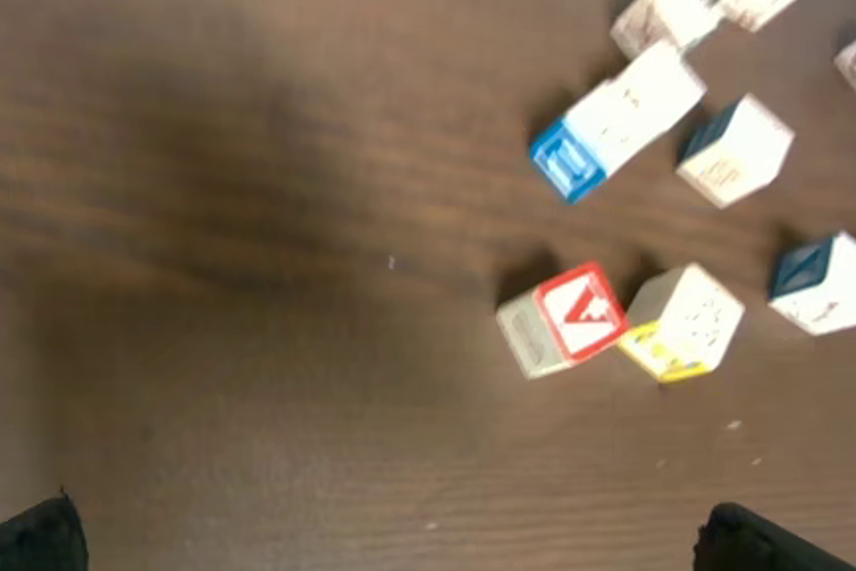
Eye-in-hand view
gripper advance needed to reach the block at <560, 325>: 12.8 cm
the block at <560, 325> lateral offset from the gripper axis: right by 5.9 cm
